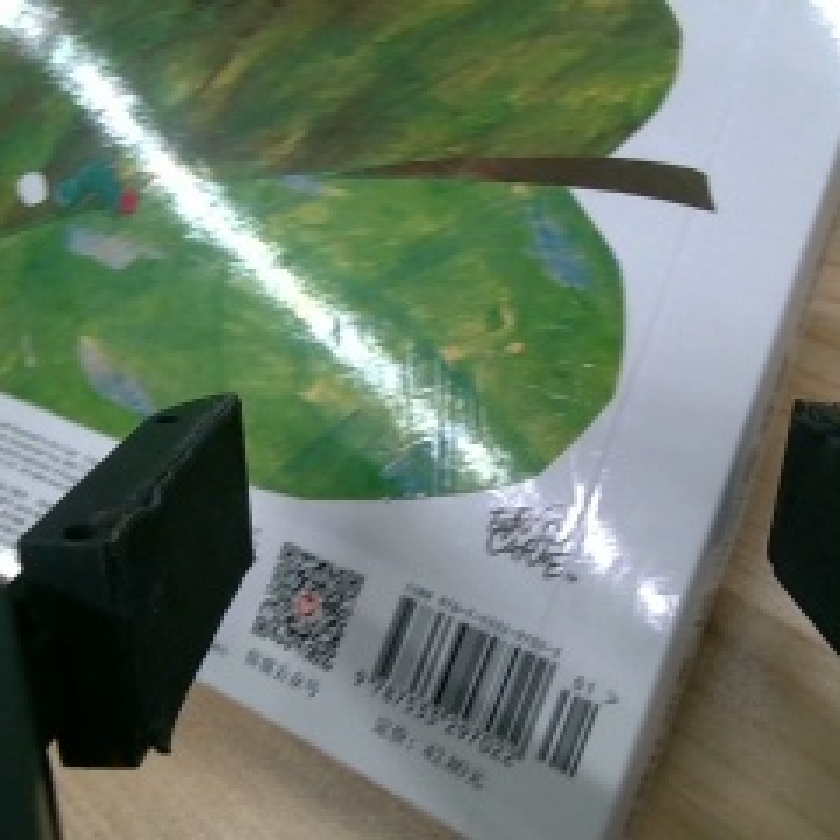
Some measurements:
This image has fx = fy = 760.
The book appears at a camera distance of 0.121 metres.
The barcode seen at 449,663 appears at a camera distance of 0.105 metres.
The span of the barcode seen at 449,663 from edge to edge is 0.012 metres.
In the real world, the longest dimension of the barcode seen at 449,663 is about 0.023 metres.
